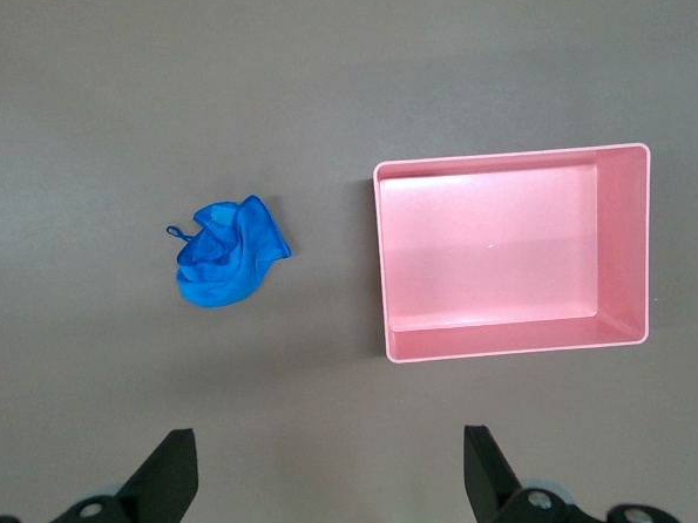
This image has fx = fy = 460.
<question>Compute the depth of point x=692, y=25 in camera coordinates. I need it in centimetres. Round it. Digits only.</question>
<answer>59</answer>
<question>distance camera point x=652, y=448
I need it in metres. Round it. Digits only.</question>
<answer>0.66</answer>
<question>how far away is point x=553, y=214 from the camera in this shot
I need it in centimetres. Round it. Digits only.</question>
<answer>62</answer>
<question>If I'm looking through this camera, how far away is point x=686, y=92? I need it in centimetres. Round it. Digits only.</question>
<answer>60</answer>
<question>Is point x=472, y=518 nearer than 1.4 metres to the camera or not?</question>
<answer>Yes.</answer>
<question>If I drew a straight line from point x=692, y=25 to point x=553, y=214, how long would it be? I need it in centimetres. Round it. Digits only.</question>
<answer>30</answer>
